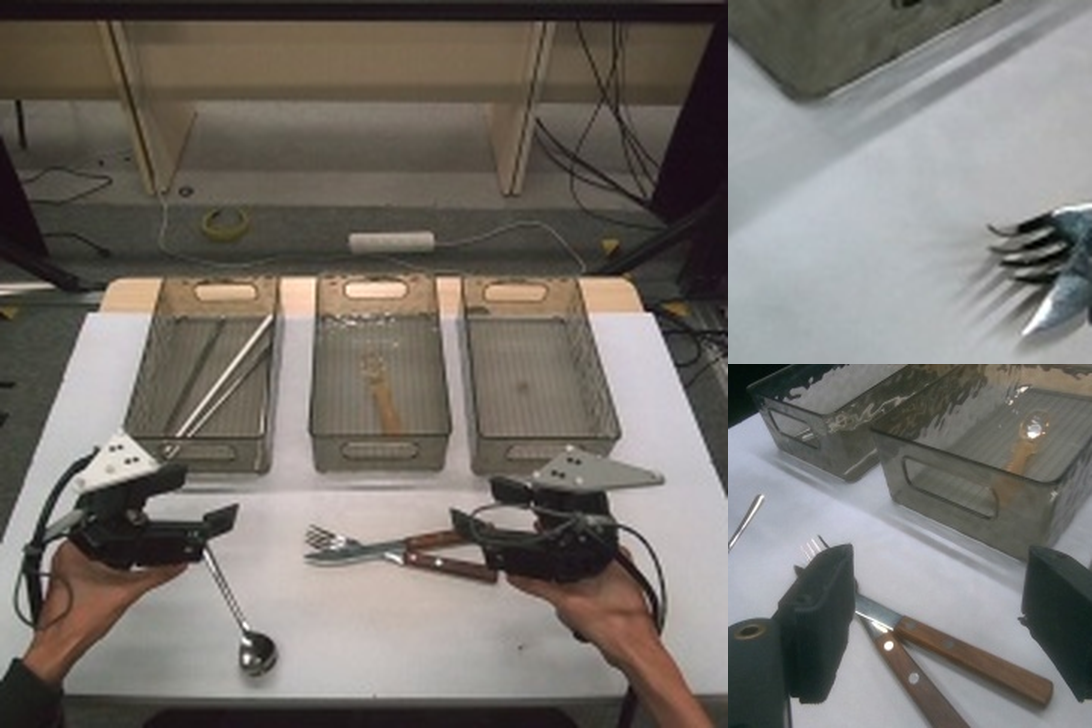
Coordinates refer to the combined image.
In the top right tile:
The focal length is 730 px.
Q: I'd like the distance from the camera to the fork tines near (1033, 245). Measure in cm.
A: 25cm
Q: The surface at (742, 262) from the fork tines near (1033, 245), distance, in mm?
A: 95mm
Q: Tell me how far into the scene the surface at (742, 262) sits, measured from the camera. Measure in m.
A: 0.22m
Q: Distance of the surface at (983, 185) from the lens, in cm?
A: 26cm
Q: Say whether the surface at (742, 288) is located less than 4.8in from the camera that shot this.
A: No
